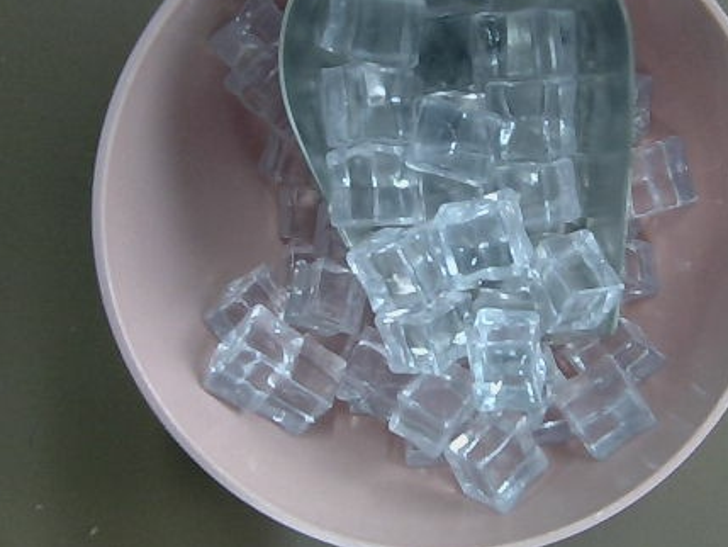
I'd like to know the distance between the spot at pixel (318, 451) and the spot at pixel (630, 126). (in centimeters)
15
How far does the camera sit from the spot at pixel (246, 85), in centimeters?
27
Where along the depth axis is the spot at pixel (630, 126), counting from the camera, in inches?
8
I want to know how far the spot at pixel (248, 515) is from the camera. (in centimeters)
34
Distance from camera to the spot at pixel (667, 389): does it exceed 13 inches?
No.
